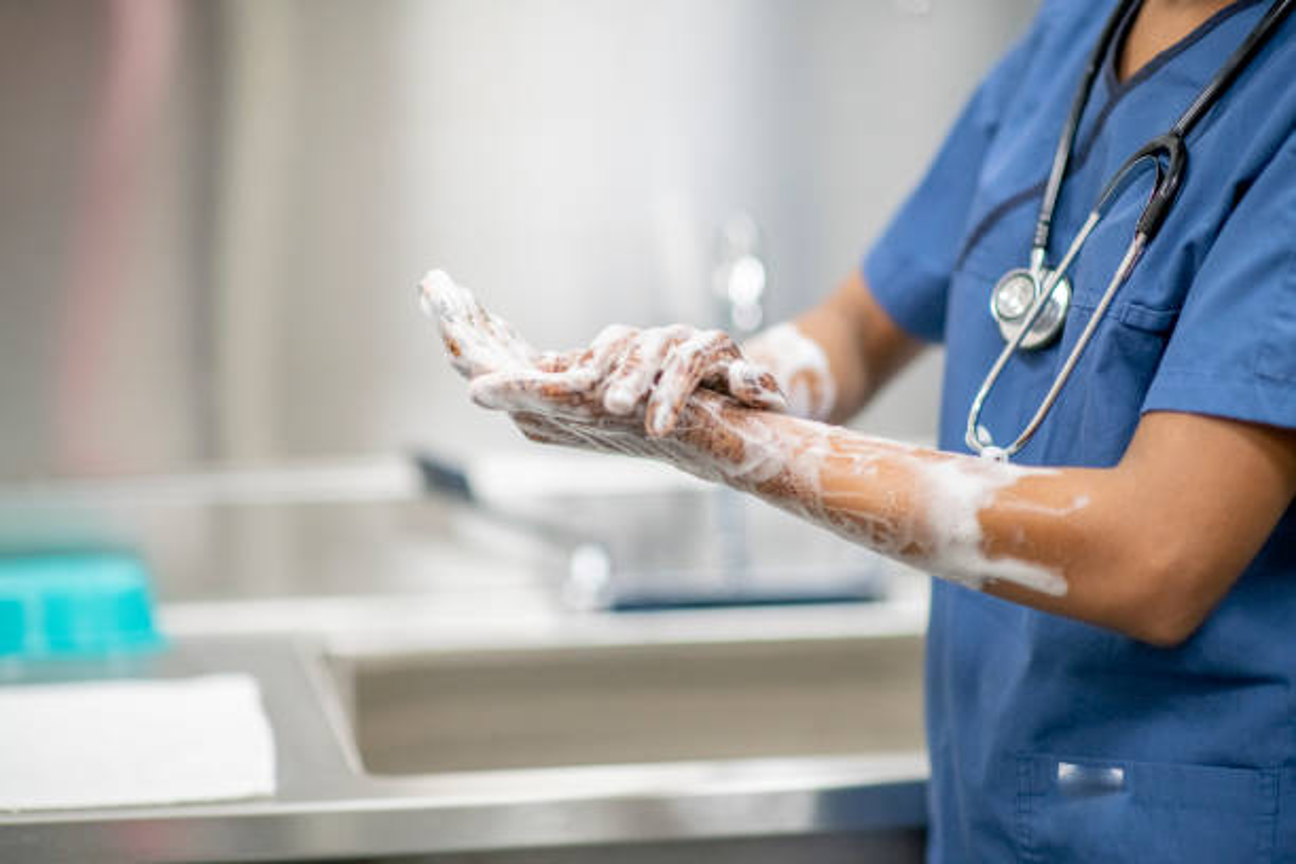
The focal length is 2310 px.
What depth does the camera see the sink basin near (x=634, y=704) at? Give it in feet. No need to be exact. 6
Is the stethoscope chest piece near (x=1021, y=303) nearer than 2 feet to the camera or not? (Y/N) N
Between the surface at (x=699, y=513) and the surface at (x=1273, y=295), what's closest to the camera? surface at (x=1273, y=295)
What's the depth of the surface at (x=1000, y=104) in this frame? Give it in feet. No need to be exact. 5
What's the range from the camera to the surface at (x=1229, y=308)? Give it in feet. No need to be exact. 4
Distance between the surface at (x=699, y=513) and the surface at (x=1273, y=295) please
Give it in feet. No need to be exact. 3
